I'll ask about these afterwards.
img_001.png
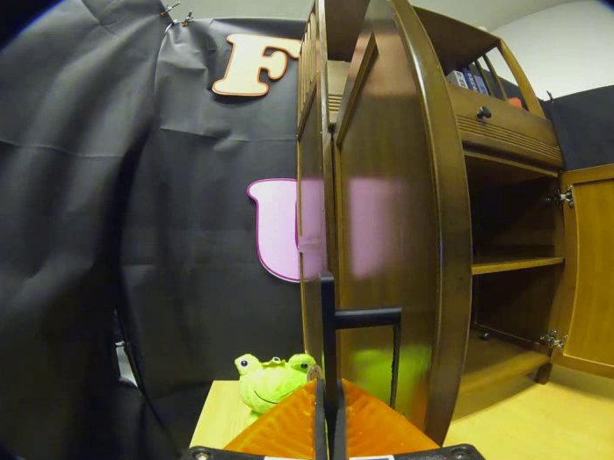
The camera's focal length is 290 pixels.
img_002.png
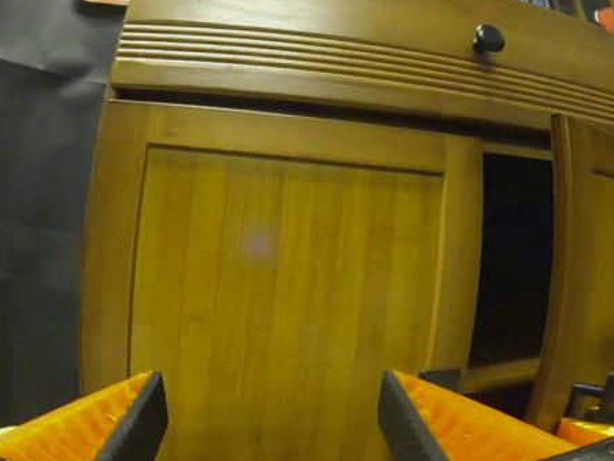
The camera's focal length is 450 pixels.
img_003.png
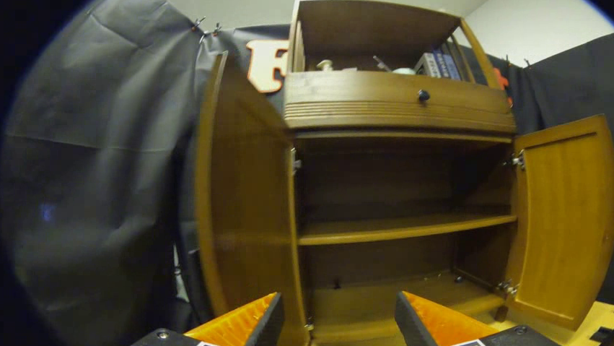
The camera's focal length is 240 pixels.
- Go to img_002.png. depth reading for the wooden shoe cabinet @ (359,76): 0.29 m.
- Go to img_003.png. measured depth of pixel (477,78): 0.77 m.
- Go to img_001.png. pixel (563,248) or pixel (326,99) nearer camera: Pixel (326,99).
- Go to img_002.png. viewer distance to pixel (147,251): 0.27 m.
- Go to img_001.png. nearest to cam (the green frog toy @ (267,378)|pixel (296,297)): The green frog toy @ (267,378).
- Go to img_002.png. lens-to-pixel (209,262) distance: 0.27 m.
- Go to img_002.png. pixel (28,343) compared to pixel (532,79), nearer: Pixel (532,79).
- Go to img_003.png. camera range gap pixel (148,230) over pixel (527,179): 0.17 m.
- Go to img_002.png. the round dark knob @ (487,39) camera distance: 0.29 m.
